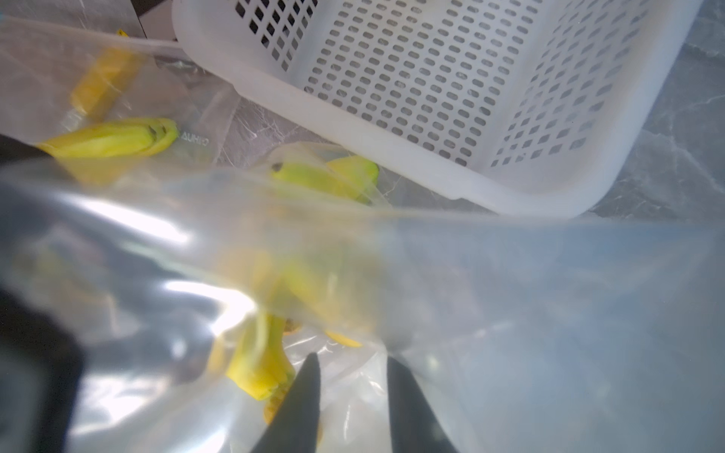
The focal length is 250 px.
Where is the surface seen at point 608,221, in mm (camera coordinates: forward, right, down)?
(221, 221, 0)

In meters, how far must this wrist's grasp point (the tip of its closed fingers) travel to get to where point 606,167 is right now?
0.15

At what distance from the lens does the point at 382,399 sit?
23.0cm

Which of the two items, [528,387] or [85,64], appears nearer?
[528,387]

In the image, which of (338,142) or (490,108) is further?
(490,108)

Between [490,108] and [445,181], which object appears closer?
[445,181]

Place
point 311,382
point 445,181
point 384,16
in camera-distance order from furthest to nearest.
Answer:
1. point 384,16
2. point 445,181
3. point 311,382

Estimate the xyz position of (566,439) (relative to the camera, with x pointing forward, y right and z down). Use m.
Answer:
(0.216, 0.181, 0.174)

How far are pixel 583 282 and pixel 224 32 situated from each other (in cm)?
34.0

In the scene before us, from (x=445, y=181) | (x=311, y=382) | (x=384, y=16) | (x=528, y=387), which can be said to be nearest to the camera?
(x=311, y=382)

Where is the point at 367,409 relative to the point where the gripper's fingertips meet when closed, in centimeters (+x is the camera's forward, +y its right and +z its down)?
(13.6, 1.1, 10.9)

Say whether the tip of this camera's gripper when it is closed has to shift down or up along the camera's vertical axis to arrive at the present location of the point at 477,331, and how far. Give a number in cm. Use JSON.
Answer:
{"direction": "down", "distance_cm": 4.1}

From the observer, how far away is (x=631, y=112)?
0.13 m

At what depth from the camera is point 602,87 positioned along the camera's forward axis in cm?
14.9

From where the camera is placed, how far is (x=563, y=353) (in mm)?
220

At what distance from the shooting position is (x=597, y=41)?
17.0 cm

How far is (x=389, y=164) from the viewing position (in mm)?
140

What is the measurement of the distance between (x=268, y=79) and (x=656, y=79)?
0.684ft

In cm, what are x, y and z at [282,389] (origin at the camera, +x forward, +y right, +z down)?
(13.9, -3.9, 8.6)

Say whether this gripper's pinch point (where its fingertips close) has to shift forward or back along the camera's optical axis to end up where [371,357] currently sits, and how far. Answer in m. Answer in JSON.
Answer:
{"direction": "forward", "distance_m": 0.135}

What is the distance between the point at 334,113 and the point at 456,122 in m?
0.14

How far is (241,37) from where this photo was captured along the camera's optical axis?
0.624 ft

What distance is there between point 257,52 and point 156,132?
0.357ft

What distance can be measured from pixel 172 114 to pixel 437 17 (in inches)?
11.26

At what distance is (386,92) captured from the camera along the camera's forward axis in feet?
0.81

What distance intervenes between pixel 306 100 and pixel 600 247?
10.51 inches

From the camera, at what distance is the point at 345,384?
23.4cm
